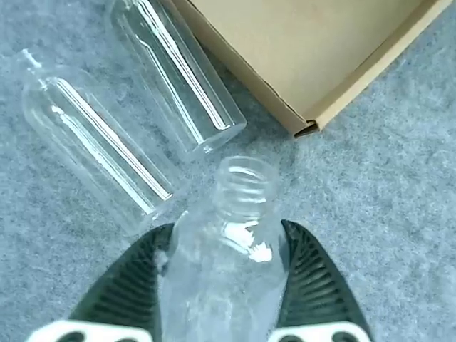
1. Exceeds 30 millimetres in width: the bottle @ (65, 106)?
yes
